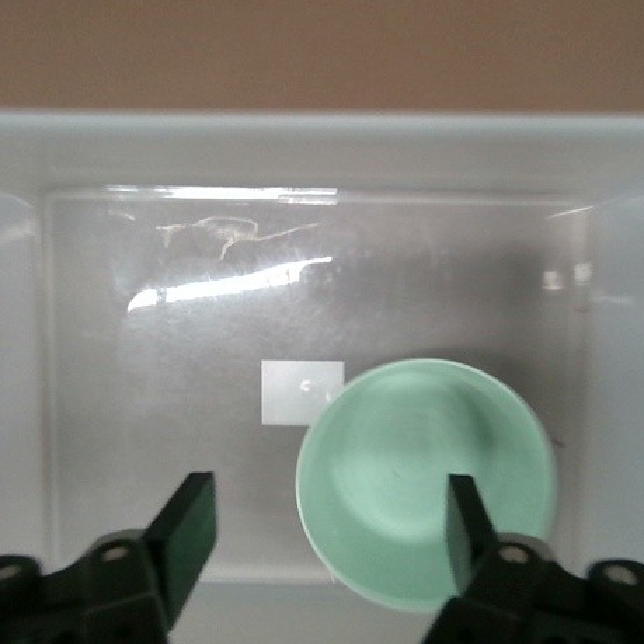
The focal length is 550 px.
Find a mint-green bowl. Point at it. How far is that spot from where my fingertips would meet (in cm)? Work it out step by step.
Where the fingertips would meet: pixel (329, 518), depth ≈ 16.4 cm
Mint-green bowl: pixel (417, 420), depth ≈ 29.9 cm
Forward = object depth − fingertip depth = 29.9 − 16.4 = 13.5 cm
Right of the fingertips ≈ 4.0 cm
Down from the fingertips ≈ -0.4 cm
Distance = √(forward² + right² + down²) = √(13.5² + 4.0² + (-0.4)²) = 14.1 cm
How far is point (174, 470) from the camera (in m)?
0.302
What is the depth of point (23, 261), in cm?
28.0
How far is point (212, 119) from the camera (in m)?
0.194
